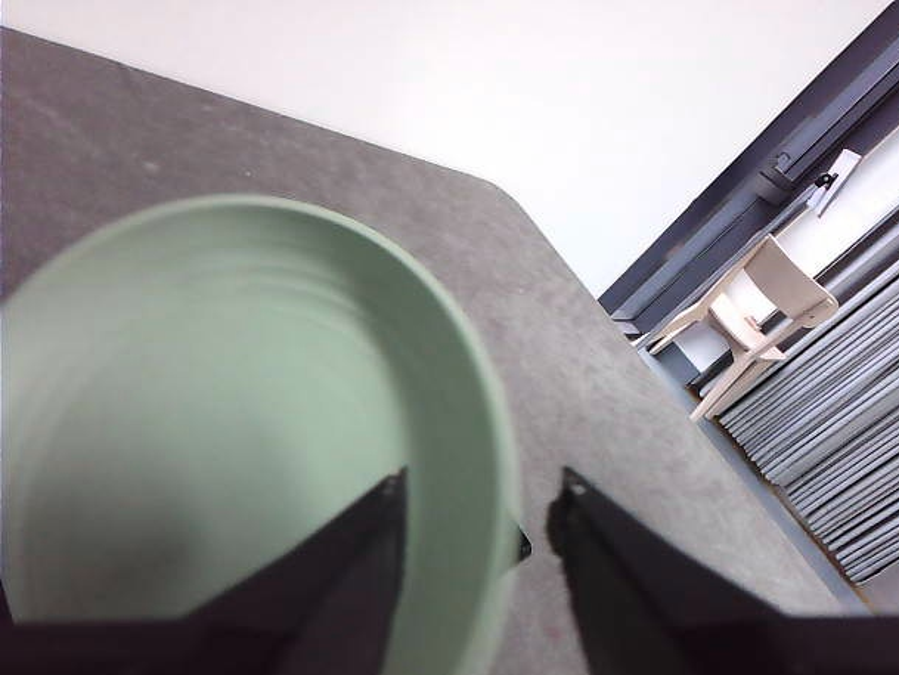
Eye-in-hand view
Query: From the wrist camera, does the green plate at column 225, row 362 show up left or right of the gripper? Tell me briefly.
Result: For the green plate, it's left.
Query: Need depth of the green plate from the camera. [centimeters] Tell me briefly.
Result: It's about 24.5 cm away.
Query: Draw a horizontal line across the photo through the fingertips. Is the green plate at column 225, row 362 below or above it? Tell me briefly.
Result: The green plate at column 225, row 362 appears above the fingertips in the photo.
